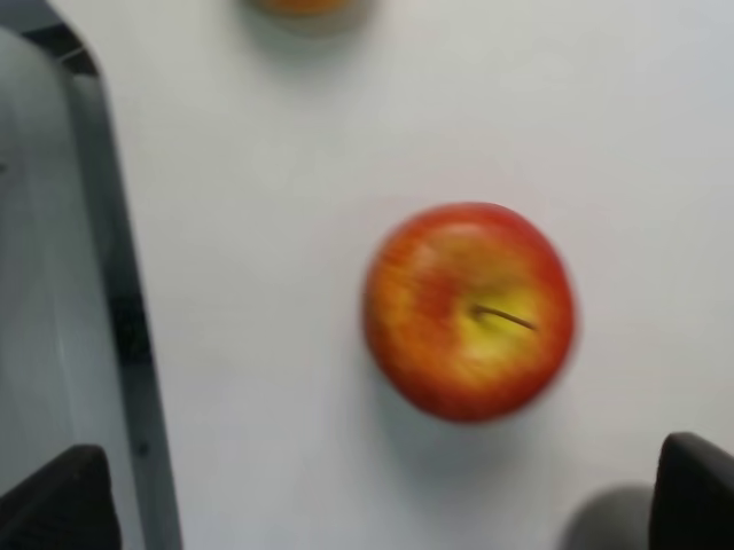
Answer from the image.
What's the depth of point (162,287) in this frame in millimetres? Number only. 304
Estimate the depth separation of point (654,454) relative to the red apple seen at (470,311). Use millimetres. Number only. 73
What distance is there between point (654,454) and the red apple seen at (470,311) in millimetres? Number only. 132
Looking at this photo, what's the depth of point (395,207) in millimetres? Number only. 295
What's the straight distance from point (630,520) over to point (395,207) in millimetres? Number only. 171
depth from camera for point (507,110)
Use millimetres. Number only. 290
